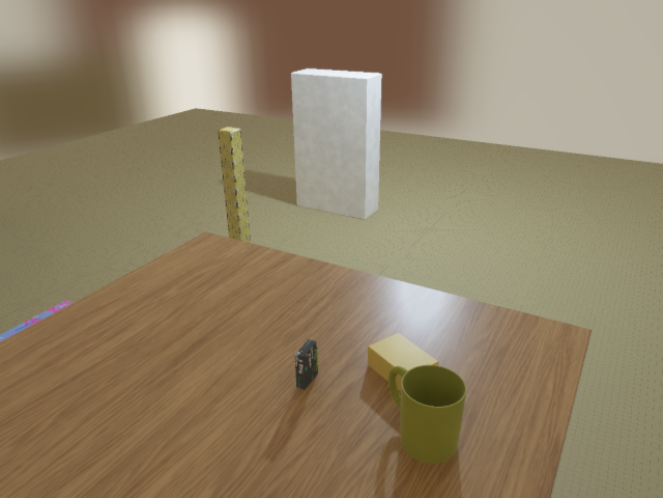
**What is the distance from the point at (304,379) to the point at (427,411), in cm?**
20.4

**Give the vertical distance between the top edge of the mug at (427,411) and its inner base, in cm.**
8.4

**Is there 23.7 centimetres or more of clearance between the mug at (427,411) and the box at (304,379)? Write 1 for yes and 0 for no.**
0

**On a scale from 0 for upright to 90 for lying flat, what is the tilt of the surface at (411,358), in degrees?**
90

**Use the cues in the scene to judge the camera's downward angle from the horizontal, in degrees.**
26

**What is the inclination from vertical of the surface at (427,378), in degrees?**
1

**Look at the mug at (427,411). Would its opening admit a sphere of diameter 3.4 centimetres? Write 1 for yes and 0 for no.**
1

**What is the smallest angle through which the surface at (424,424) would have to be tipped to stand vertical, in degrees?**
1

